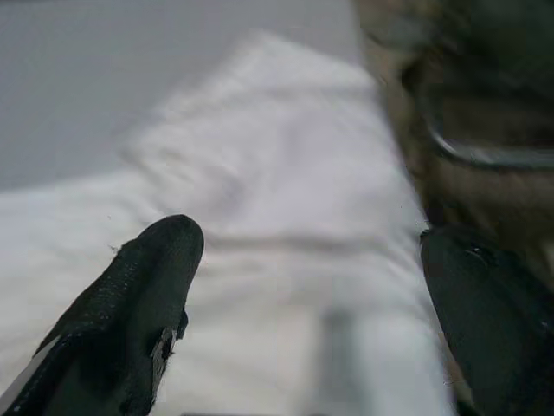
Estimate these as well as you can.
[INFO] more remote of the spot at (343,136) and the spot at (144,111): The spot at (144,111)
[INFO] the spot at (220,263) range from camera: 0.193 m
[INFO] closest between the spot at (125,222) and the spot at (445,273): The spot at (445,273)
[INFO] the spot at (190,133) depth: 0.253 m
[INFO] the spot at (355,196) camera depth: 0.213 m
